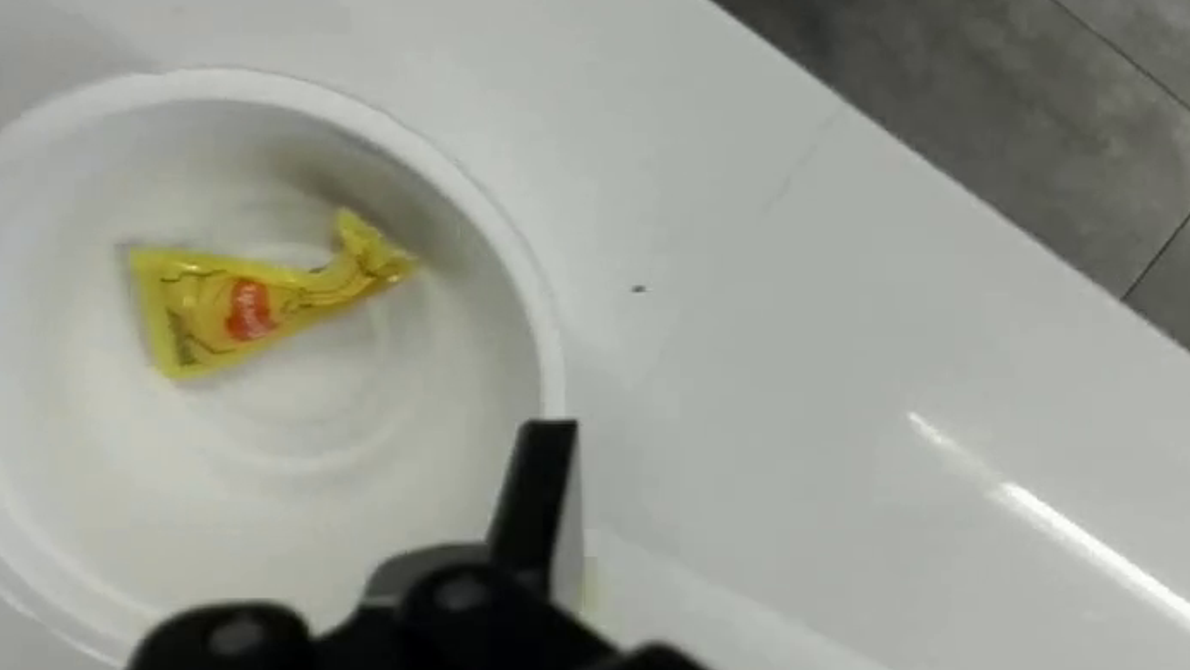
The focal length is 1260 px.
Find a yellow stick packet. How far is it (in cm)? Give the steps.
Position in the image: (225, 306)
Edge pixels: (142, 317), (415, 265)
Size in pixels = sqrt((415 - 142)**2 + (317 - 265)**2) = 278 px
Physical size ~ 7.3 cm
Distance = focal length * physical size / size in pixels = 1260 * 7.3 / 278 = 33.1 cm
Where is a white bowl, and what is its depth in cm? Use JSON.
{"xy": [141, 495], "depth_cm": 33.8}
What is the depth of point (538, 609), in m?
0.113
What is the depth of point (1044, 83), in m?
1.221
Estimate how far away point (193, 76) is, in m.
0.273
